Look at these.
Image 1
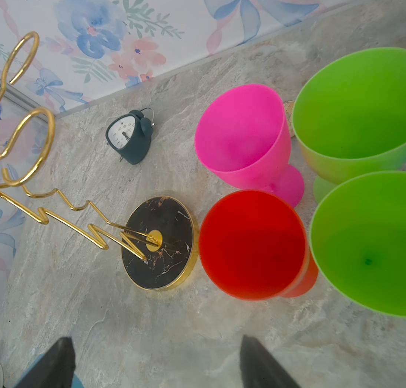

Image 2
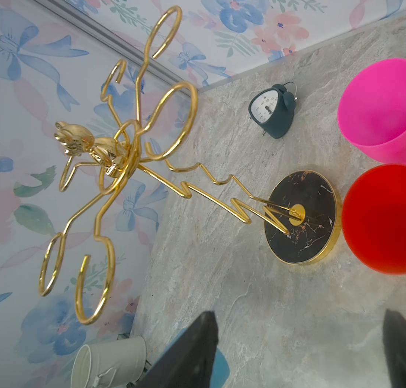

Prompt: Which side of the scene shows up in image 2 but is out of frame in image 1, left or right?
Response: Left

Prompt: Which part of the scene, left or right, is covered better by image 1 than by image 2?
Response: Right

